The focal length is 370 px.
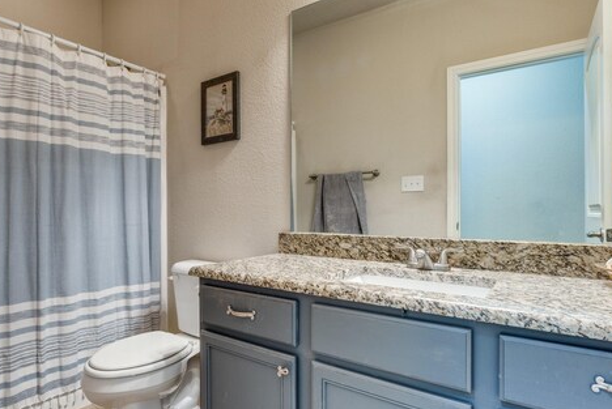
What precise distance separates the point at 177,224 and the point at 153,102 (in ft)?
2.45

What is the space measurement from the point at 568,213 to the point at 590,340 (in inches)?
23.9

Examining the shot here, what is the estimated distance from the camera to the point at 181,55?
2.18 m

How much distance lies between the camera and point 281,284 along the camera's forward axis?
43.1 inches

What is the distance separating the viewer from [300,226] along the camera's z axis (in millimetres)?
1731

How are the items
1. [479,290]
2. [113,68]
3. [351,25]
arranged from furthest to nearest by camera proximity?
[113,68], [351,25], [479,290]

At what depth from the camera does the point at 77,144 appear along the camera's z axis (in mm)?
1793

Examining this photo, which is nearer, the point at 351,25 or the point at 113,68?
the point at 351,25

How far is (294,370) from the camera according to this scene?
1.11 meters

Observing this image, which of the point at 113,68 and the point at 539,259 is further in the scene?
the point at 113,68

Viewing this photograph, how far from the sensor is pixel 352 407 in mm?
1018

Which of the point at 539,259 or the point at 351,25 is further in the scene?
the point at 351,25

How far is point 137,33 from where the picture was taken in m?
2.41

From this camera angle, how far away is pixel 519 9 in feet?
4.36

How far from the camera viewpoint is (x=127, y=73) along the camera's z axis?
203cm

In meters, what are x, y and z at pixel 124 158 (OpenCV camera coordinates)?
(-1.02, -0.25, 2.00)

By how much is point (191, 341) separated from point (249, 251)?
20.4 inches

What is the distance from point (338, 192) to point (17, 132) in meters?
1.47

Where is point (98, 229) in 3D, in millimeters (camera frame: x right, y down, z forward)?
(-1097, 132, 1865)

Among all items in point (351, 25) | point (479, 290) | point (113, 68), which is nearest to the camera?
point (479, 290)

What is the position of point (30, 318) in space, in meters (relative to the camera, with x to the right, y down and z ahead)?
(-1.28, 0.53, 1.61)

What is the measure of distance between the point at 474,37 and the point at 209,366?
152cm

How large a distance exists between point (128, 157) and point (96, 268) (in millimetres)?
630
